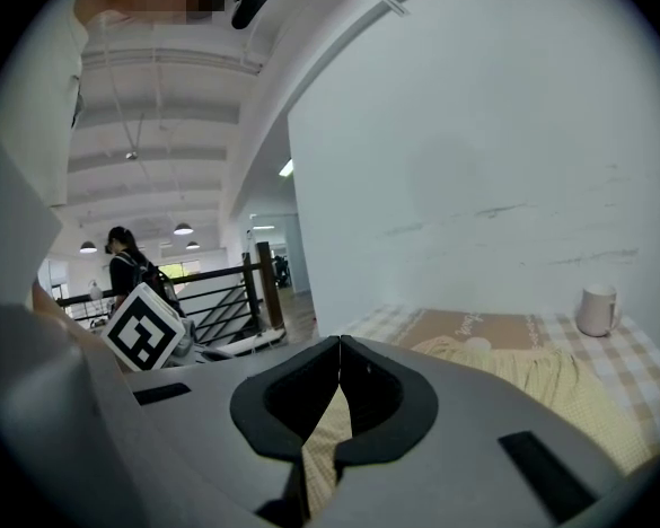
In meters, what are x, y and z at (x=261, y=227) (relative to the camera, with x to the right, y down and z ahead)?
(-1.892, -0.990, 4.446)

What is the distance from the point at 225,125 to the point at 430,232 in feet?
12.476

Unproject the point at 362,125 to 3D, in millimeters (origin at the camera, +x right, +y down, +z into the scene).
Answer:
(132, -580, 582)

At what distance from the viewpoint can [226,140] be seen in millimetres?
2825

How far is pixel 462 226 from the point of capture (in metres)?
0.400

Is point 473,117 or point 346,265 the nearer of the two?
point 473,117

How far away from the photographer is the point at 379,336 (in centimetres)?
43.9

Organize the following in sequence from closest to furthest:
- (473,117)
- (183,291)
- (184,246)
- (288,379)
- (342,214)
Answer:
(288,379)
(473,117)
(342,214)
(183,291)
(184,246)

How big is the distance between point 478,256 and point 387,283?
33.9 cm

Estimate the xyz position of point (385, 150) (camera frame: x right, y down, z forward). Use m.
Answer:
(0.202, -0.419, 0.536)

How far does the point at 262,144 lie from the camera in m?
1.390

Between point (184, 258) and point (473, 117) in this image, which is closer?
point (473, 117)

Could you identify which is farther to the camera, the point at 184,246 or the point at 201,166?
the point at 184,246

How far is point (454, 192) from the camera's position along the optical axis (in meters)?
0.395

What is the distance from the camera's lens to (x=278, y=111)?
3.394 ft

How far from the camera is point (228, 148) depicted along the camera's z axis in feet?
10.147

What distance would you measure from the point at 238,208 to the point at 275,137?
7.177 feet

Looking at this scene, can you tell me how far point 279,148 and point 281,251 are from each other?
3.533 m

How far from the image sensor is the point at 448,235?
436 mm

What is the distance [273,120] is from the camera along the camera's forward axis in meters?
1.117

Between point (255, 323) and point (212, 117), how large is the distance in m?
3.419

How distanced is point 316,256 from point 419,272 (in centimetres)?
61.1

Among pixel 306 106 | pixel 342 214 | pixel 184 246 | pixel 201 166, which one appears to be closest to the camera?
pixel 342 214
